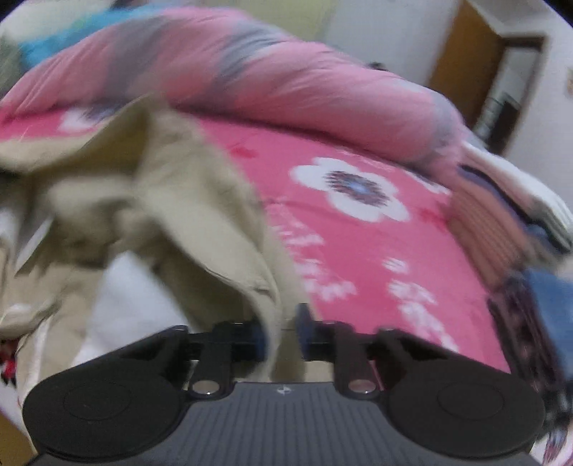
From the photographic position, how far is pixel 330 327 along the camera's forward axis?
9.5 cm

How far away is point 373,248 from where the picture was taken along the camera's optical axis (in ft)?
1.10

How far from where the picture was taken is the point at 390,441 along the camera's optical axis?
3.7 centimetres

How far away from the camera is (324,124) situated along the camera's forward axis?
0.60 m

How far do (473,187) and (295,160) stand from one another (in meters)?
0.38

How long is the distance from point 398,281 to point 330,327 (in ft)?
0.76

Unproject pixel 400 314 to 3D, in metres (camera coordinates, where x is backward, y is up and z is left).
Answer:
(-0.247, -0.071, -0.115)

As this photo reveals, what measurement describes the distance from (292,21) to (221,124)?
1.67m

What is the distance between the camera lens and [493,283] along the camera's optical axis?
372mm

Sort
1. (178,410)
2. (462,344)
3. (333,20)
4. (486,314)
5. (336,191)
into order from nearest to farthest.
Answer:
(178,410), (462,344), (486,314), (336,191), (333,20)

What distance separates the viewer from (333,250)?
0.30 meters

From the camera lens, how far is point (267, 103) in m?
0.55

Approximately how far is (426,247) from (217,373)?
0.42 meters

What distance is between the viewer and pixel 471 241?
45.6 cm

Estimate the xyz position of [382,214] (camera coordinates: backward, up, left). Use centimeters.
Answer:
(-43.7, 5.2, -16.6)

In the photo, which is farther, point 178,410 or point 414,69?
point 414,69

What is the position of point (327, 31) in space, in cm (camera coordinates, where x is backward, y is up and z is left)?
(-165.0, 174.2, -34.0)

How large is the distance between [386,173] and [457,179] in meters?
0.18

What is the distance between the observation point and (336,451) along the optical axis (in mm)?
36

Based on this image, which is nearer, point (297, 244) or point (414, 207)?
point (297, 244)

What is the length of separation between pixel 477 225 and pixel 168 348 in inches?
22.13

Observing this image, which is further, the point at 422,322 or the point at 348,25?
the point at 348,25

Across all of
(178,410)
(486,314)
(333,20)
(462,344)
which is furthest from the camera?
(333,20)
